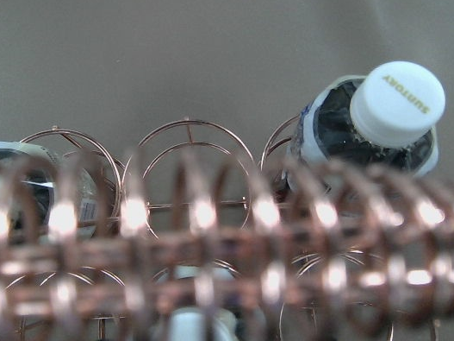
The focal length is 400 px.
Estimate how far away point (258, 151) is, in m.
0.37
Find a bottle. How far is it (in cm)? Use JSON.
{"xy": [379, 116], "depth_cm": 15.8}
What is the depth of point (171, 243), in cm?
13.4
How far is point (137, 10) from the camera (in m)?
0.42
